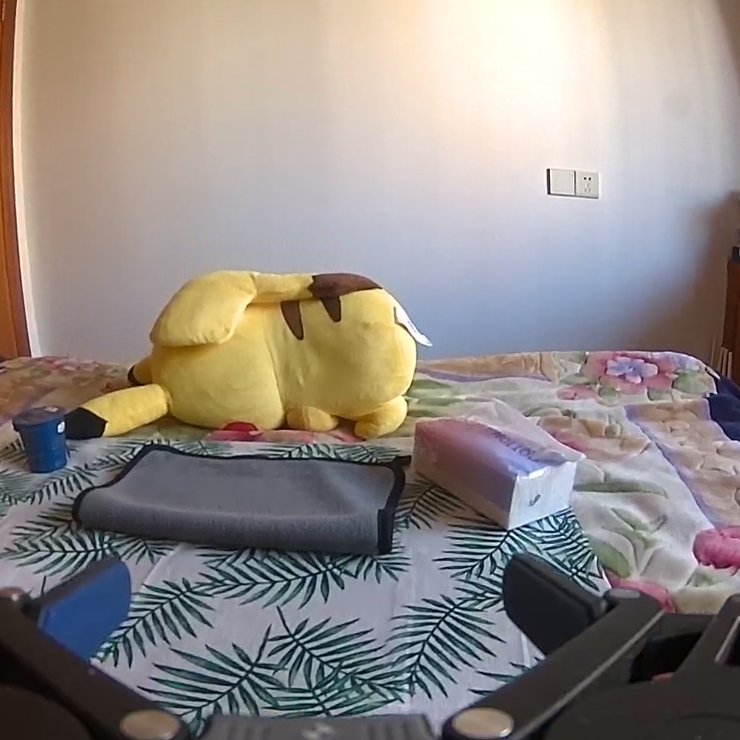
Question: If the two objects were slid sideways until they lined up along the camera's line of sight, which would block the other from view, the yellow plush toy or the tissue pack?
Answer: the tissue pack

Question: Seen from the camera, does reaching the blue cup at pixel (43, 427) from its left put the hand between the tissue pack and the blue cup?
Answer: no

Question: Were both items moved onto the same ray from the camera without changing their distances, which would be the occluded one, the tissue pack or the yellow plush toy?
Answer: the yellow plush toy

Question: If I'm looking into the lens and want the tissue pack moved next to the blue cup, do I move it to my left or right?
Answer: right

